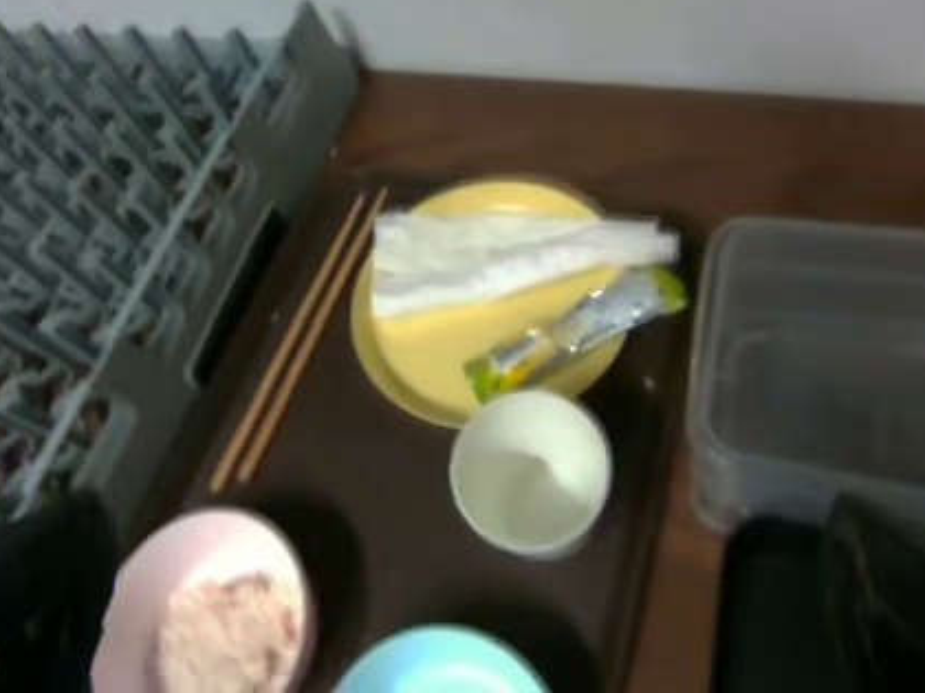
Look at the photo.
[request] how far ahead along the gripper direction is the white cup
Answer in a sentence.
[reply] Along the gripper's pointing direction, the white cup lies ahead of the fingertips by 250 millimeters.
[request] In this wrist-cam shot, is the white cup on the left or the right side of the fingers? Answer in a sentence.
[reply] Measured against the claw, the white cup lies right.
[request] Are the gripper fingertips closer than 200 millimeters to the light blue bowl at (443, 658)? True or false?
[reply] False.
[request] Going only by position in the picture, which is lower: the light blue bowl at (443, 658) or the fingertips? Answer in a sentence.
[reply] In the picture, the light blue bowl at (443, 658) appears lower than the fingertips.
